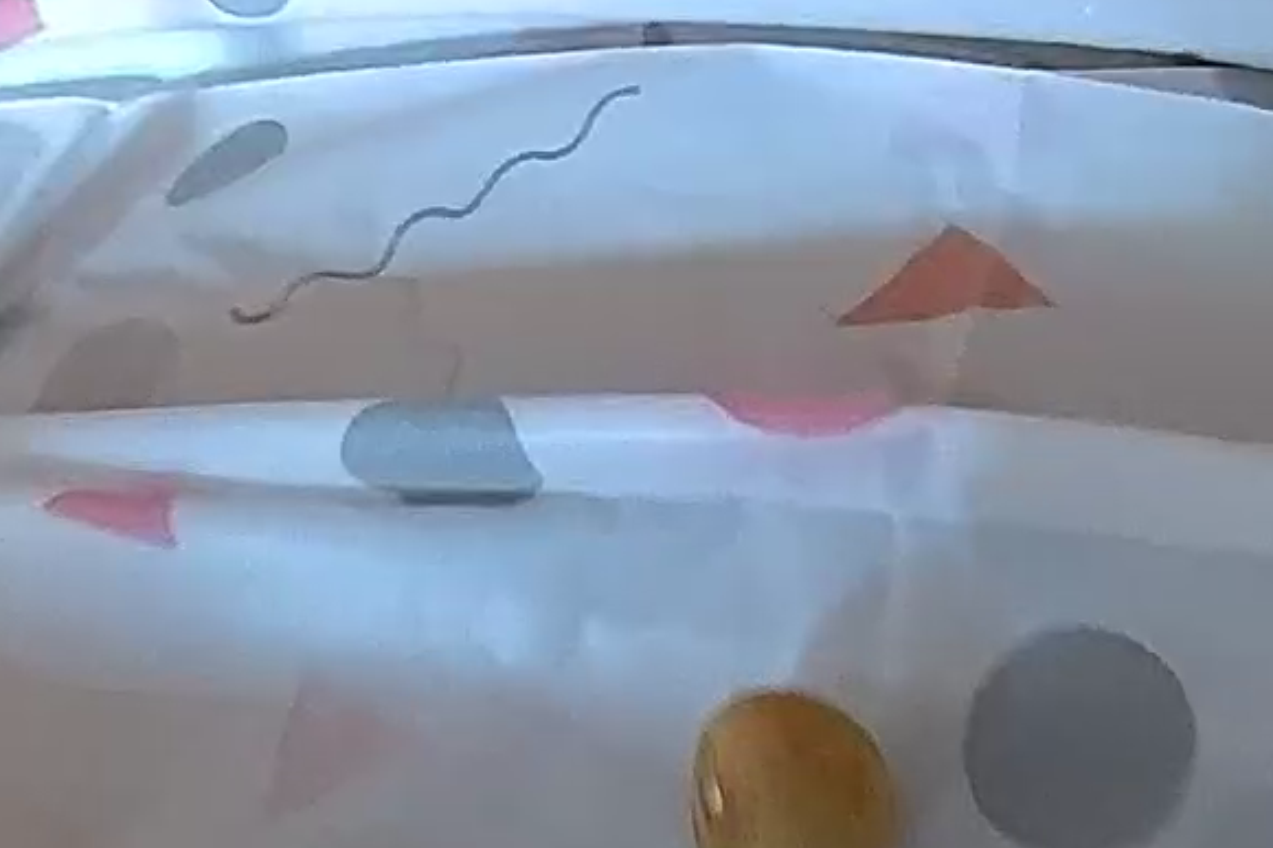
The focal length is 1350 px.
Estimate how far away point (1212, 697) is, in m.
0.173
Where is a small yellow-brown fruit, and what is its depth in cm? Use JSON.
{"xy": [795, 800], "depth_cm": 15.7}
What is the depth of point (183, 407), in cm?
20.5
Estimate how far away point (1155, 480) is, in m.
0.168
